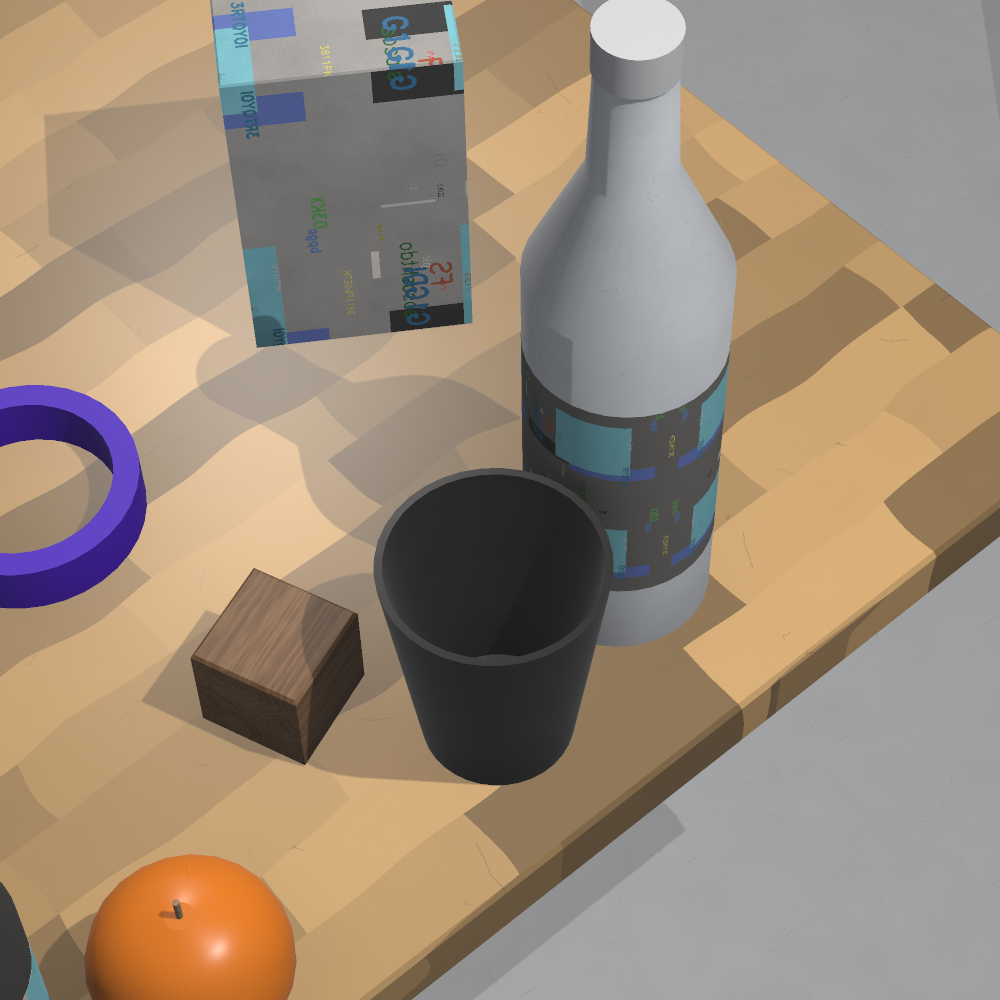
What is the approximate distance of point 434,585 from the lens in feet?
3.160

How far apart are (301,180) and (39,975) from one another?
1.166 ft

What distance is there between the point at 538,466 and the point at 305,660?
0.378 ft

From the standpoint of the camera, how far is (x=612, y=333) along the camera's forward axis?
86.0 cm

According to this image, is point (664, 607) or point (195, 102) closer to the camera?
point (664, 607)

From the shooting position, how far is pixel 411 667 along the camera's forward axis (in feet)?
3.005

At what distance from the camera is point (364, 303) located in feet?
3.584

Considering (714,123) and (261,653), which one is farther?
(714,123)

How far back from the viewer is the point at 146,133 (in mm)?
1185

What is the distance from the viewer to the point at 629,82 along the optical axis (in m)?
0.791

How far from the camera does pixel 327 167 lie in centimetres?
102.2

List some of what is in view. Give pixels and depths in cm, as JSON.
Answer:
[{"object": "cube", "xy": [278, 665], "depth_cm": 95.6}, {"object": "bottle", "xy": [632, 330], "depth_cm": 85.9}]

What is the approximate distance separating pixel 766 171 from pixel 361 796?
372mm

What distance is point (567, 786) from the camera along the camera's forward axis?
976 millimetres

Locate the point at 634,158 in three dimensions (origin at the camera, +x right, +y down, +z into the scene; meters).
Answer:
(0.044, -0.111, 0.818)

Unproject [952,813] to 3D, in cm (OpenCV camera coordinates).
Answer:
(34.2, 23.7, 190.6)

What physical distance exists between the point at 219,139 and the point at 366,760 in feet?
1.129

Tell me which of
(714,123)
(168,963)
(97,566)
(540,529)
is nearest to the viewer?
(168,963)
